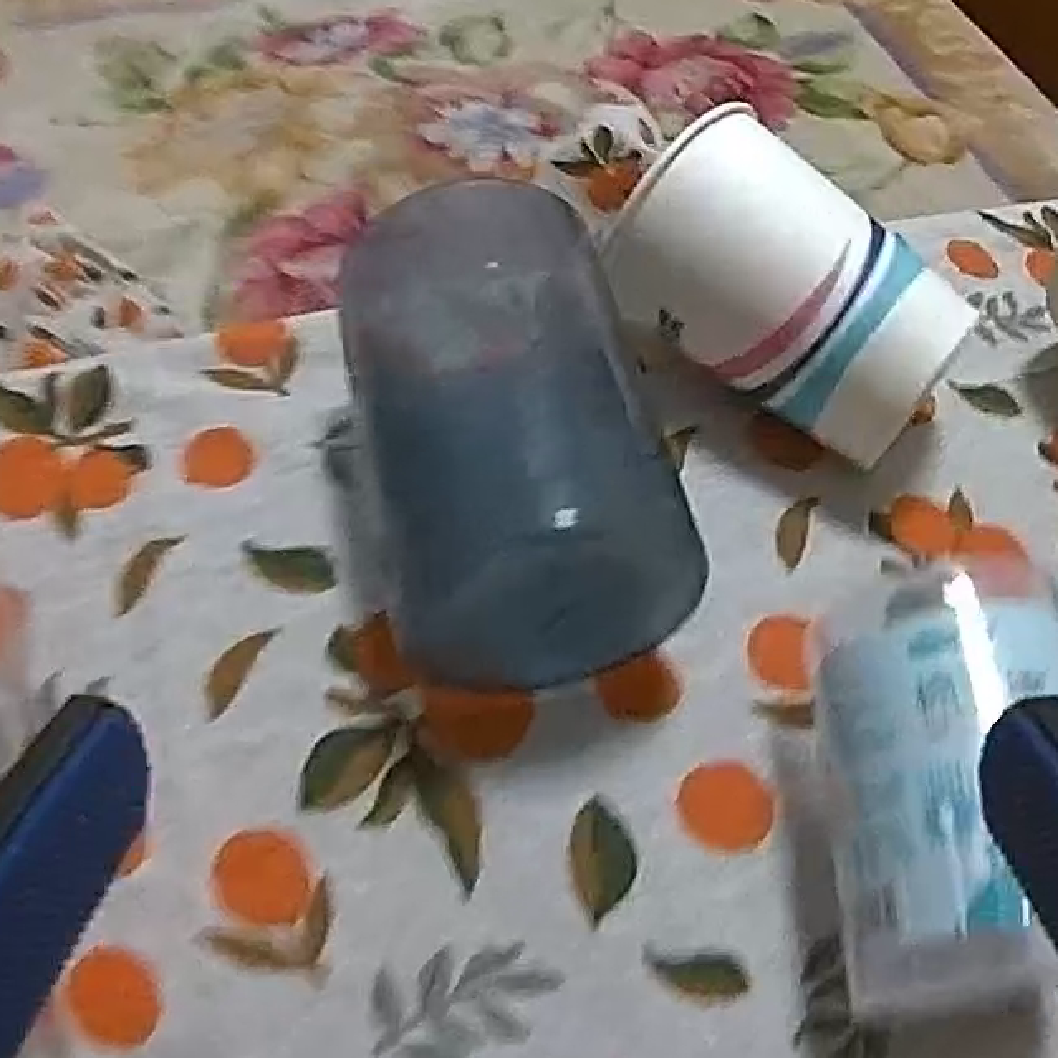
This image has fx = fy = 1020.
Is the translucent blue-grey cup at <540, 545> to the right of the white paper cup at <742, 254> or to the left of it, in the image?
Left.

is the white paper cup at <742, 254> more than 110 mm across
No.

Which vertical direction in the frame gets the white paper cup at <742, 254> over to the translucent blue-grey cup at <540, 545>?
Down.

